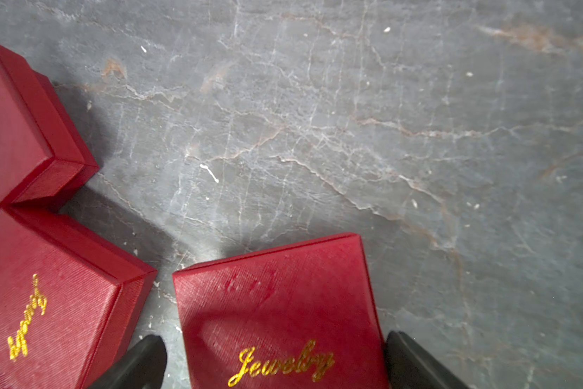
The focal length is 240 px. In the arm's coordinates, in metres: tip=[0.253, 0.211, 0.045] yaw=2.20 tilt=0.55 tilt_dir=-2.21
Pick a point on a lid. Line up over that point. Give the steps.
Lid: at (272, 300)
Where the gripper would land: (276, 345)
Gap right in the image ≈ -0.001 m
Gap up in the image ≈ 0.016 m
Image right, in the arm's axes = (cos(yaw), sin(yaw)) = (cos(2.20), sin(2.20)) = (-0.589, 0.808)
Image up, in the arm's axes = (-sin(yaw), cos(yaw)) = (-0.808, -0.589)
Move = gap right * image right + gap up * image up = -0.001 * (-0.589, 0.808) + 0.016 * (-0.808, -0.589) = (-0.012, -0.010) m
Target = tip + move = (0.253, 0.211) + (-0.012, -0.010) = (0.241, 0.201) m
Distance to move = sqrt((-0.012)^2 + (-0.010)^2) = 0.016 m
Lined up before moving (within 0.02 m)? 0.016 < 0.02, so yes
